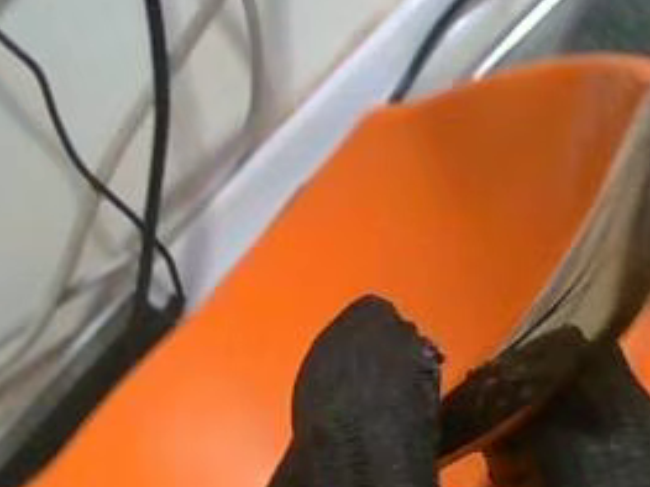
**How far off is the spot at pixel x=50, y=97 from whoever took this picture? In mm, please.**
520 millimetres

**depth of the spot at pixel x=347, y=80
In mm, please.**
546 millimetres

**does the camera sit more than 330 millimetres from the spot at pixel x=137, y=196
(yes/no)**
yes

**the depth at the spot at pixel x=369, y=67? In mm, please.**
545 millimetres

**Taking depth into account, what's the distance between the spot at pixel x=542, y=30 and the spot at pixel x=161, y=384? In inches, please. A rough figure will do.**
10 inches

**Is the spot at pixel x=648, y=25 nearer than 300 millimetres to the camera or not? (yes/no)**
no

